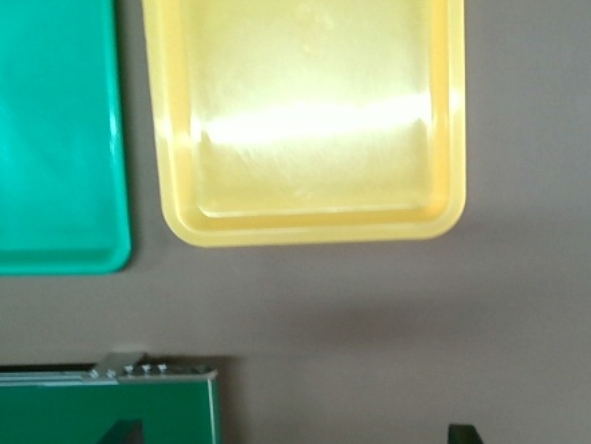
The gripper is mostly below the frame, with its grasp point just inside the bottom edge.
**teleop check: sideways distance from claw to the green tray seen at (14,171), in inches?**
left 11.2 inches

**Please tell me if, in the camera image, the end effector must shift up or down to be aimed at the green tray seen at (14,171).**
up

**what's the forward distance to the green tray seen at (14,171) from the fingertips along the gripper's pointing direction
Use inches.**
13.0 inches

